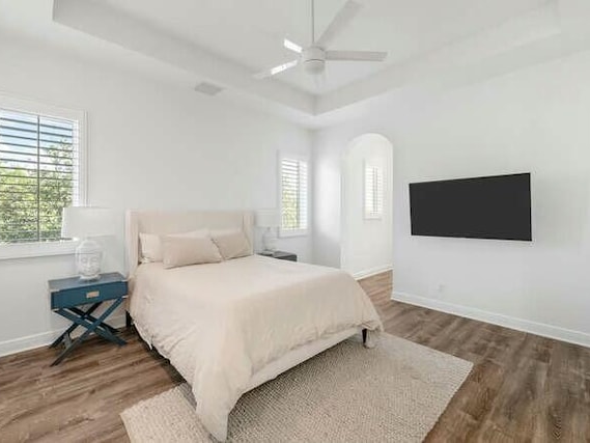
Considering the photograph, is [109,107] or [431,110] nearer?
[109,107]

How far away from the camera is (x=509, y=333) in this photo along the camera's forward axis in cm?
323

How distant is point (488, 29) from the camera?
2980mm

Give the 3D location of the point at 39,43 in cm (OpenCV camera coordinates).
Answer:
(-238, -166, 269)

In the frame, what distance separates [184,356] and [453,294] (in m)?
3.36

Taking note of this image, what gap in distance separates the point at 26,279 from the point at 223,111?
9.76 feet

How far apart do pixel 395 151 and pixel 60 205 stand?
13.7 ft

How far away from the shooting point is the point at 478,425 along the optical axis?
1828 millimetres

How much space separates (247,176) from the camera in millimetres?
4520

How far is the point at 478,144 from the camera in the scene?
11.9 feet

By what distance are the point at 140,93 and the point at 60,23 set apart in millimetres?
989

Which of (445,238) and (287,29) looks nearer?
(287,29)

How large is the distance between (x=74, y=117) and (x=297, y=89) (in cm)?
283

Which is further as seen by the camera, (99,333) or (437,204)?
(437,204)

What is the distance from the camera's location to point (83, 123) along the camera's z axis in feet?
9.76

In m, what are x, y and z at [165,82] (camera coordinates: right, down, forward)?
(-1.56, -1.67, 3.52)

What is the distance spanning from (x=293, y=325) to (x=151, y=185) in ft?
8.06

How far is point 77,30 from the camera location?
252 cm

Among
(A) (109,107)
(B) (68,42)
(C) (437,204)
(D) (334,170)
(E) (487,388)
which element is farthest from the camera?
(D) (334,170)

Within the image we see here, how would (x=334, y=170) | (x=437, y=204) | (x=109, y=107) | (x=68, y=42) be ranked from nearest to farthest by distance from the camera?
(x=68, y=42) < (x=109, y=107) < (x=437, y=204) < (x=334, y=170)

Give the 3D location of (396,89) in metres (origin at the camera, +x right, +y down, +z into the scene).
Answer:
(1.26, -1.64, 3.73)

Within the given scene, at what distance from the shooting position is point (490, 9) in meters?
2.71

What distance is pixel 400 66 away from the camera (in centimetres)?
366
